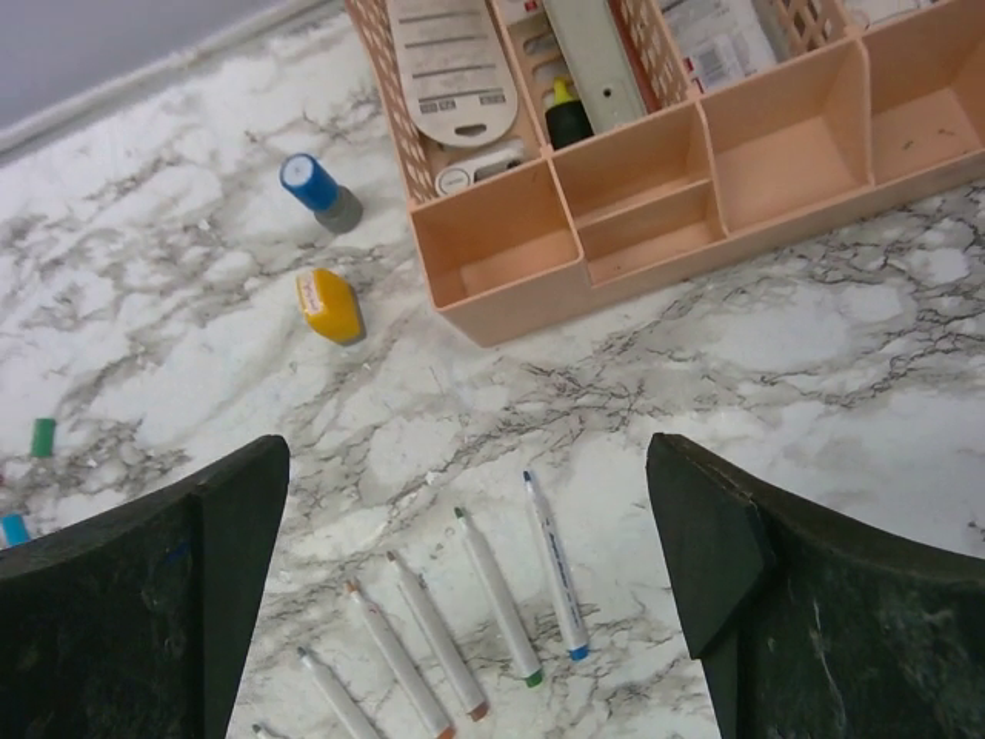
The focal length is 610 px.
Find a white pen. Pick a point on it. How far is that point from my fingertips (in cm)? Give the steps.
Where the fingertips would meet: at (467, 446), depth ≈ 14.9 cm
White pen: at (480, 555), depth ≈ 37.1 cm
Ahead = object depth − fingertip depth = 37.1 − 14.9 = 22.2 cm
Right of the fingertips ≈ -0.2 cm
Down from the fingertips ≈ 9.4 cm
Total distance = √(ahead² + right² + down²) = √(22.2² + (-0.2)² + 9.4²) = 24.1 cm
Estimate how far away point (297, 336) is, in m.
0.443
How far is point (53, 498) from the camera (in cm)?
46.9
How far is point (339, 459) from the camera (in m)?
0.416
